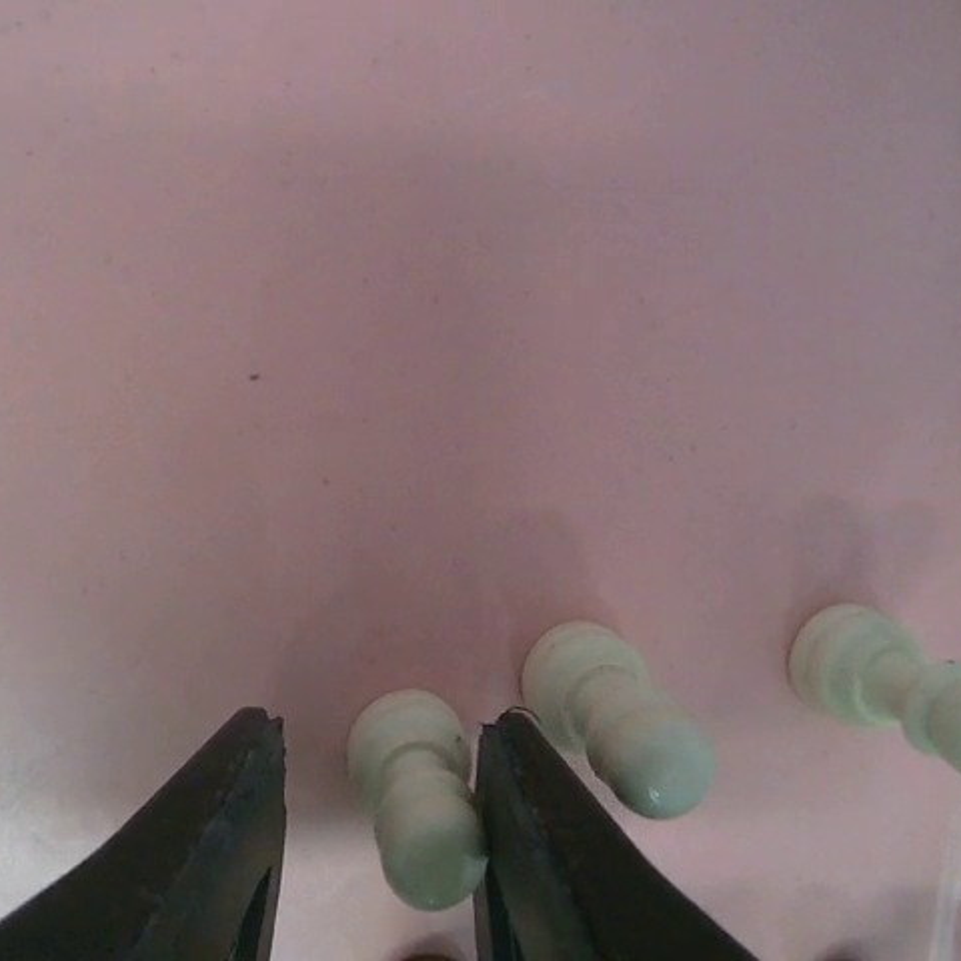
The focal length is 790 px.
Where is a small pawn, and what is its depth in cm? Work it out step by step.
Location: (407, 745)
Edge pixels: (373, 816), (468, 784)
Span in the image = √((468 - 373)² + (816 - 784)²) = 100 px
Real span ≈ 1.1 cm
Depth = focal length · real span / span in the image = 790 · 1.1 / 100 = 8.7 cm
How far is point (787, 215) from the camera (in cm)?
10.0
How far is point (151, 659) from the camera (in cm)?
9.7
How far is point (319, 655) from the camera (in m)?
0.100
